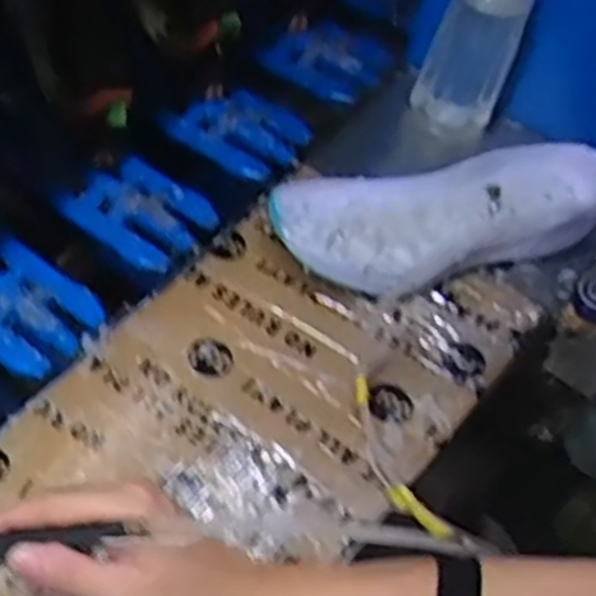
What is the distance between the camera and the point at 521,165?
0.756m

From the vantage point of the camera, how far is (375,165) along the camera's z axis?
0.894 m

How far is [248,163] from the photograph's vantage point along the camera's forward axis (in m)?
0.837

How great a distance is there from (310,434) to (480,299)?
188 mm

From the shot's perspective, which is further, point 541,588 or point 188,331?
point 188,331

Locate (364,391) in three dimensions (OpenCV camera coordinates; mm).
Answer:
(45, 67, 637)

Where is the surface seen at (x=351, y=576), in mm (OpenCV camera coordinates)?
(27, 144, 458)

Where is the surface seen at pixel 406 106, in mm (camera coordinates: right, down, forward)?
(96, -177, 870)

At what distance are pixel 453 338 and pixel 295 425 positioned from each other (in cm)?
15.2

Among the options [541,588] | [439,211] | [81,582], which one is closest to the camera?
[81,582]

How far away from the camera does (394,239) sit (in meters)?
0.728

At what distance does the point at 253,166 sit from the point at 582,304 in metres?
0.307

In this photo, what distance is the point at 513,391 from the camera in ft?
2.702

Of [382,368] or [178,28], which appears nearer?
[382,368]

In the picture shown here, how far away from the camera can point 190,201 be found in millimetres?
802

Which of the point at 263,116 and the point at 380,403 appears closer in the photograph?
the point at 380,403

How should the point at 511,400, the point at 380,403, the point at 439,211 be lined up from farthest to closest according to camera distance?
1. the point at 511,400
2. the point at 439,211
3. the point at 380,403

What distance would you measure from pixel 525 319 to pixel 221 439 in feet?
0.858

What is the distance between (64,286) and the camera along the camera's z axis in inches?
28.60

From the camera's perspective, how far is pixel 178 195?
0.803 metres

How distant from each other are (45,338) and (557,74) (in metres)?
0.507

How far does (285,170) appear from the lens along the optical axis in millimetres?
844

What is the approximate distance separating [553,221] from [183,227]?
1.003ft
